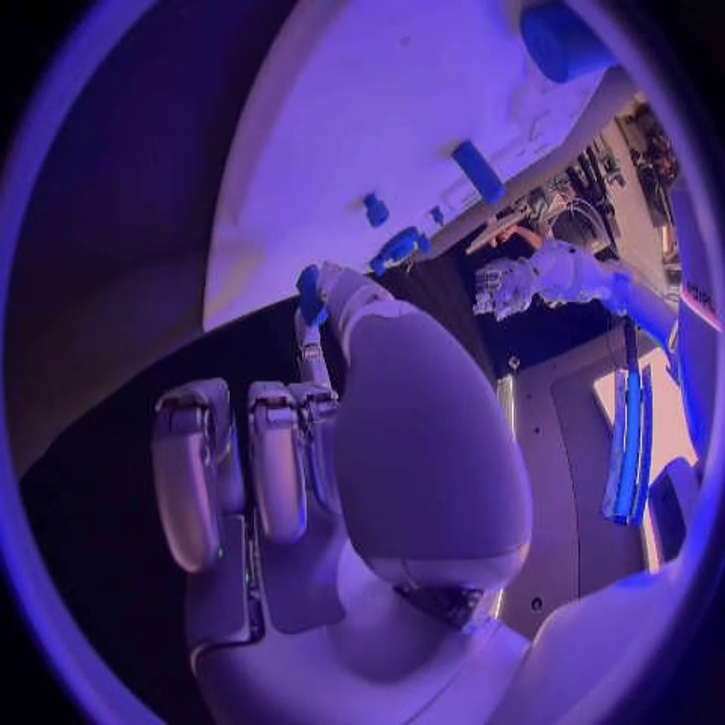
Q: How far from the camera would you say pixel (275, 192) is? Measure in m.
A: 0.069
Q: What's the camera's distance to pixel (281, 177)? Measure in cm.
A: 6.3
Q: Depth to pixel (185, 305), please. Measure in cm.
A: 11.0
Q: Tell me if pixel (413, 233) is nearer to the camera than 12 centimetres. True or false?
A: False
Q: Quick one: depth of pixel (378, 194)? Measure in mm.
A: 113
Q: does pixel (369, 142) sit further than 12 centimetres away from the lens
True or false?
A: False
